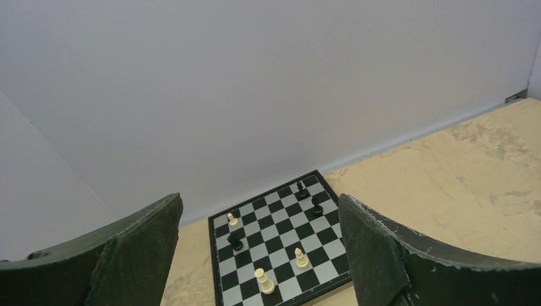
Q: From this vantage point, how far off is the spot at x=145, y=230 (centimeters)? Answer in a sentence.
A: The image puts the spot at x=145, y=230 at a depth of 10.4 centimeters.
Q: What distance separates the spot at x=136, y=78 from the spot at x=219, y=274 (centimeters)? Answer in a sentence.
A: Going straight from the spot at x=136, y=78 to the spot at x=219, y=274 covers 44.4 centimeters.
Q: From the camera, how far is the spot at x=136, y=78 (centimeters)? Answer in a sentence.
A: The depth at the spot at x=136, y=78 is 57.2 centimeters.
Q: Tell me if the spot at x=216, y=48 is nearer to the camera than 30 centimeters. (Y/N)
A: N
